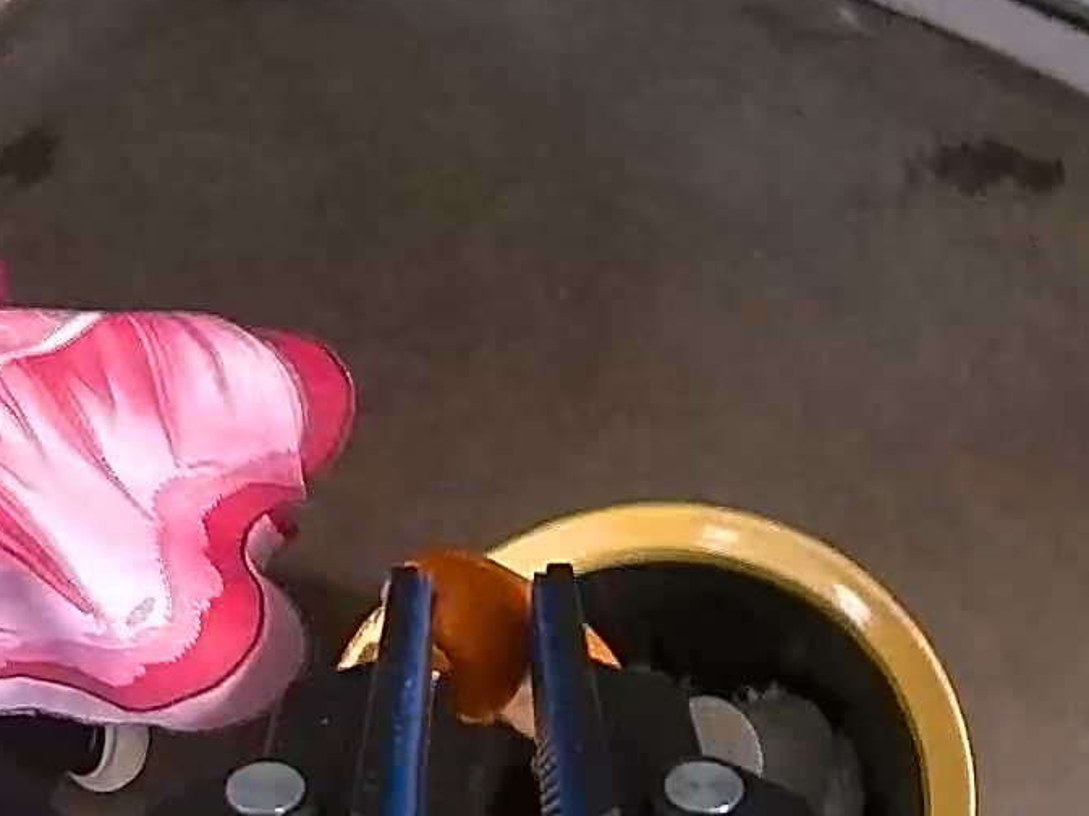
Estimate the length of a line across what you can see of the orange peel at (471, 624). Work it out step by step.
Real span ≈ 2.3 cm
Opposite edges: (469, 551), (475, 724)
Span in the image = sqrt((475 - 469)^2 + (724 - 551)^2) = 173 px
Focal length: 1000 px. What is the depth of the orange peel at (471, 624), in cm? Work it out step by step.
Distance from the camera = focal length * real span / span in the image = 1000 * 2.3 / 173 = 13.3 cm
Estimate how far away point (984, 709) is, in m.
0.554
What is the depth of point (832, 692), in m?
0.454
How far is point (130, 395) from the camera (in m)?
0.428
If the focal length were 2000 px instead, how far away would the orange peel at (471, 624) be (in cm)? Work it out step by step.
Distance from the camera = focal length * real span / span in the image = 2000 * 2.3 / 173 = 26.6 cm
